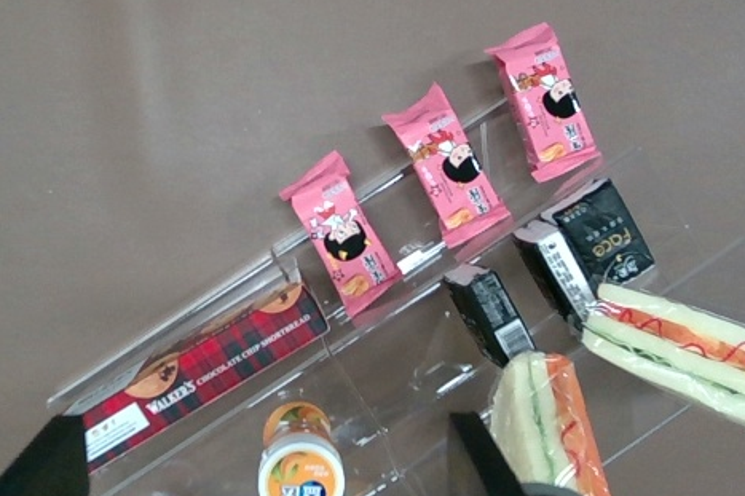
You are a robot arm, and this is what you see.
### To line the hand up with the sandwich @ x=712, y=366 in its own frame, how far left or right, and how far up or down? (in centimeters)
Shift 24.3 cm right and 6.5 cm down.

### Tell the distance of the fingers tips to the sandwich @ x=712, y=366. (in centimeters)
I'd put it at 31.9 cm.

